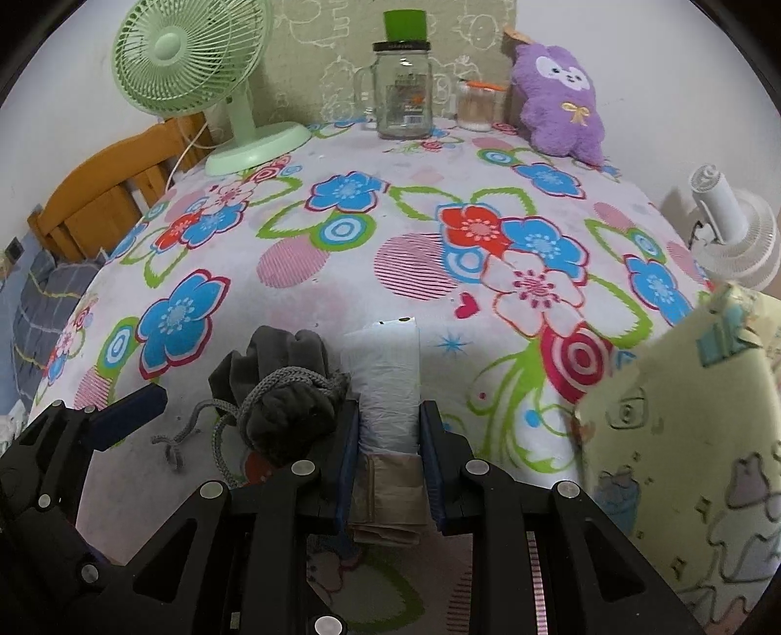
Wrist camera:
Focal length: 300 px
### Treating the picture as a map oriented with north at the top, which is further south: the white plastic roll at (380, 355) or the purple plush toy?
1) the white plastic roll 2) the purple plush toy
1

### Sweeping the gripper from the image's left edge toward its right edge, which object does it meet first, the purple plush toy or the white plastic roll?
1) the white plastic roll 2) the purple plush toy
1

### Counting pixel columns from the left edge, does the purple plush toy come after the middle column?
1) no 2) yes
2

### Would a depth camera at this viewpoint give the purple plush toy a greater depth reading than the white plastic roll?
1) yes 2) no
1

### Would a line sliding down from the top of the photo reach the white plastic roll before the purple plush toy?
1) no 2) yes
1

